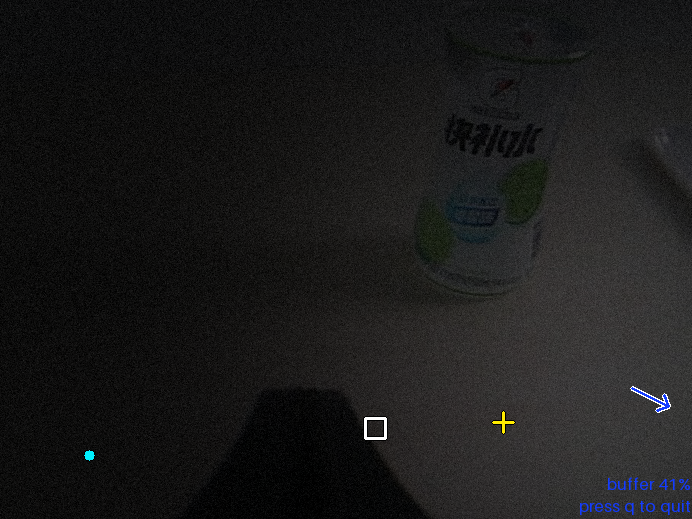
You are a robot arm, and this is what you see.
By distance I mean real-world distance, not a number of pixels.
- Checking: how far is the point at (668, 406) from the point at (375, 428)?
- 14 cm
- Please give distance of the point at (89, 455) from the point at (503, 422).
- 18 cm
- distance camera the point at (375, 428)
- 34 cm
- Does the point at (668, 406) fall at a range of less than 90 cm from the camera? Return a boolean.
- true
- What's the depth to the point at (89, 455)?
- 32 cm
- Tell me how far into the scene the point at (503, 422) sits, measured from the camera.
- 35 cm
